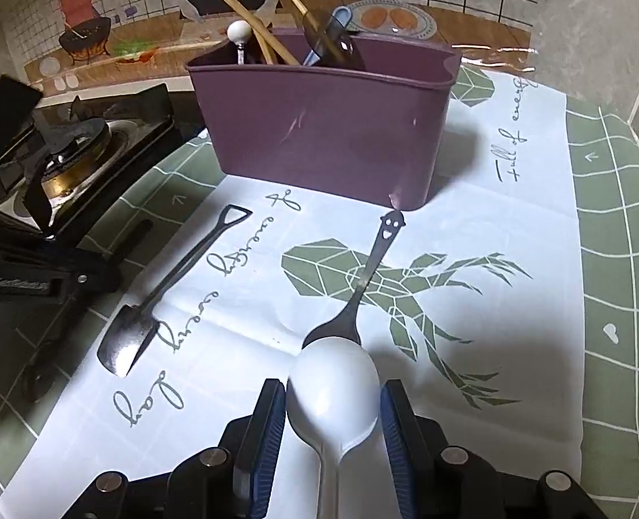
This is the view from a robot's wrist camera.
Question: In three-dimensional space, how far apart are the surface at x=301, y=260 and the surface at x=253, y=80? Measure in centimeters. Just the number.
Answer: 12.6

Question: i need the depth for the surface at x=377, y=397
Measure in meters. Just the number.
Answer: 0.117

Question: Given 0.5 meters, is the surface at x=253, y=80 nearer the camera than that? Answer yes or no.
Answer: yes

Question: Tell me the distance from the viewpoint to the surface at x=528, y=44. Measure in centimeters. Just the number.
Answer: 29.3

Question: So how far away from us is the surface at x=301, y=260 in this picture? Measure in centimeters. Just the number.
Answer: 23.0

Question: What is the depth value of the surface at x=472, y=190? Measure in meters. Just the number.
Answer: 0.271

